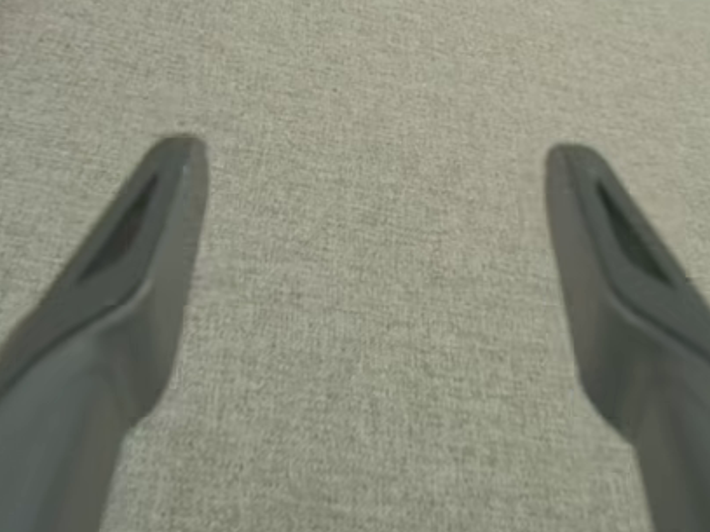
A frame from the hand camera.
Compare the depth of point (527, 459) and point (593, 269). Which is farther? Point (527, 459).
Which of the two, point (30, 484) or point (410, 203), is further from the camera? Point (410, 203).
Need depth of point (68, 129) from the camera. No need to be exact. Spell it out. Twenty-two centimetres.
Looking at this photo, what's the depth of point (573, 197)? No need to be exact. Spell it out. Nine centimetres.
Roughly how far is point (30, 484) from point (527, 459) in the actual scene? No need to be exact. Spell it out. Fourteen centimetres.
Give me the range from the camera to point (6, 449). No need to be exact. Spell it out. Seven centimetres.
